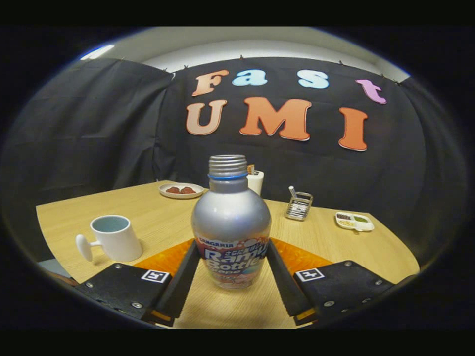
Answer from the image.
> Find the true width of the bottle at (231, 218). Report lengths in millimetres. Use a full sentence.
From the image, the width of the bottle at (231, 218) is estimated at 59 mm.
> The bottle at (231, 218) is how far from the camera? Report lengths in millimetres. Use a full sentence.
In this image, the depth of the bottle at (231, 218) is roughly 104 mm.
